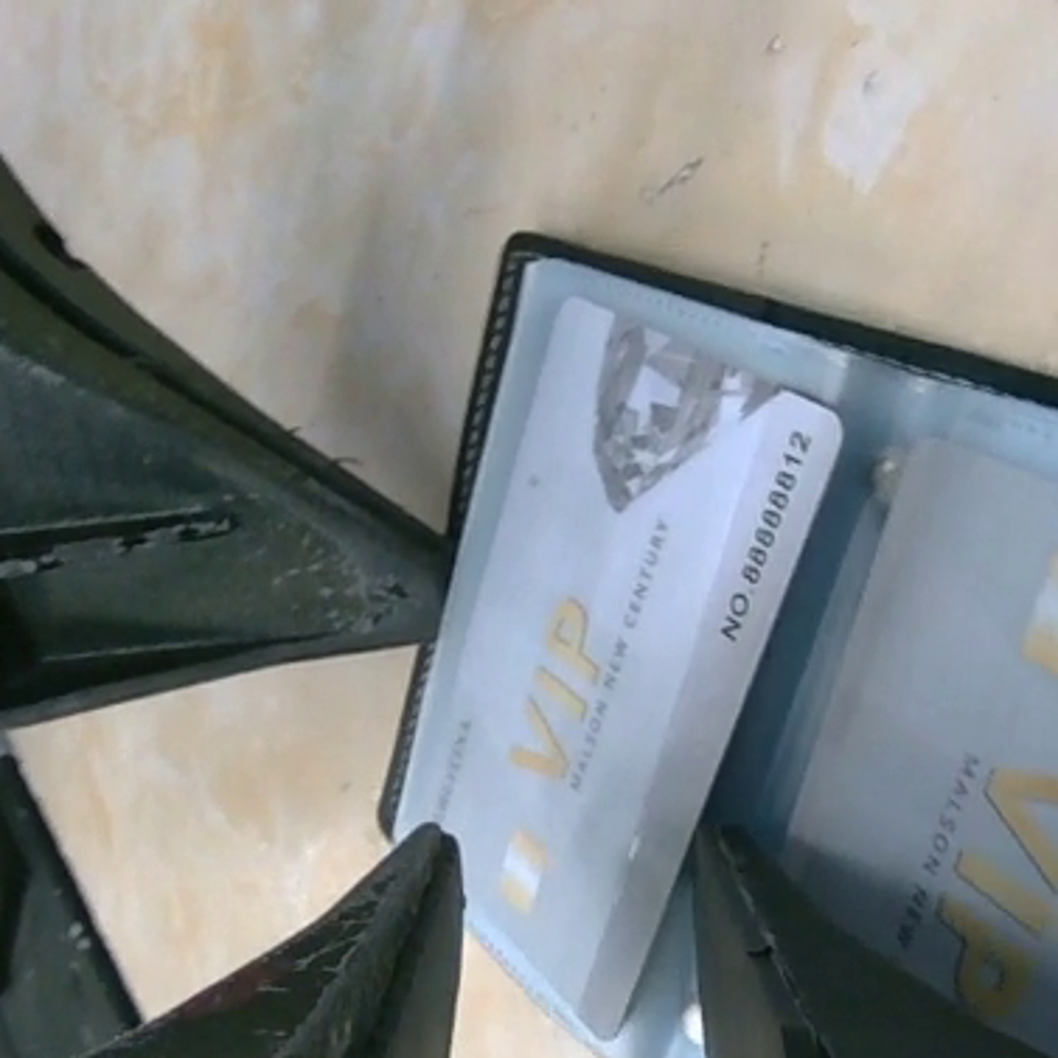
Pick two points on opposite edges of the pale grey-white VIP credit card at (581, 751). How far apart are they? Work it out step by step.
Actual span ≈ 8.8 cm
Endpoints: (516, 972), (701, 351)
Apparent span = sqrt((701 - 516)^2 + (972 - 351)^2) = 648 px
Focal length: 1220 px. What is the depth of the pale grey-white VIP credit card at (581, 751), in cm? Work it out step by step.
Distance = focal length * actual span / apparent span = 1220 * 8.8 / 648 = 16.6 cm
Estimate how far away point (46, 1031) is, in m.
0.35
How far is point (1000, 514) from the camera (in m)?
0.12
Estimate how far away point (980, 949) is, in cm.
12.0
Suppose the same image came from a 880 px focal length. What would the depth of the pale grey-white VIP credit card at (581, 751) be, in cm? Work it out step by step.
Distance = focal length * actual span / apparent span = 880 * 8.8 / 648 = 12.0 cm
